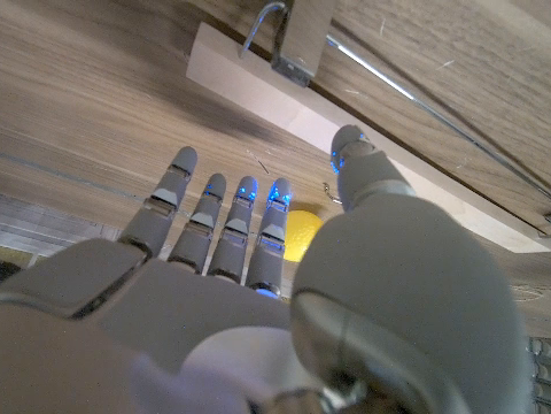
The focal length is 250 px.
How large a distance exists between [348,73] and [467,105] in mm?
74

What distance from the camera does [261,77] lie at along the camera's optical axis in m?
0.150

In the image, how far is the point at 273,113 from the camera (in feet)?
0.557

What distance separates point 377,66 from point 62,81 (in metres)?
0.232

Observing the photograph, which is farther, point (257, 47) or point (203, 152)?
point (203, 152)

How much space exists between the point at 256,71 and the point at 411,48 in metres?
0.081

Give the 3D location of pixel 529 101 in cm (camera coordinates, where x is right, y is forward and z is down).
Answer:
(14.0, 16.3, -5.4)

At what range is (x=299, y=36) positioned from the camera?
4.69 inches

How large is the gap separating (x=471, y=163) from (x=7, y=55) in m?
0.360

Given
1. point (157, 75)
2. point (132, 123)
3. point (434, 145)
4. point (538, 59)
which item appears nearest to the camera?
point (538, 59)

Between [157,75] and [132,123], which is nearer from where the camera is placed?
[157,75]

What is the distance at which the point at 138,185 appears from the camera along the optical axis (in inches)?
13.50

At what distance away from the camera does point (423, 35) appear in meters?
0.137

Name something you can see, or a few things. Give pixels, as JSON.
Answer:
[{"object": "lemon", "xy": [304, 234]}, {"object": "hanger", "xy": [278, 113]}]

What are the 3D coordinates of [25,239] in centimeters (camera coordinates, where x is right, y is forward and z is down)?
(-55.4, 50.2, 6.7)

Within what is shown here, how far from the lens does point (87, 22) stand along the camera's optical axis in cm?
14.7

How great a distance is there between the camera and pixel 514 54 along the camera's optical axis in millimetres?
141

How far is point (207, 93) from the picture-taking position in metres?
0.185
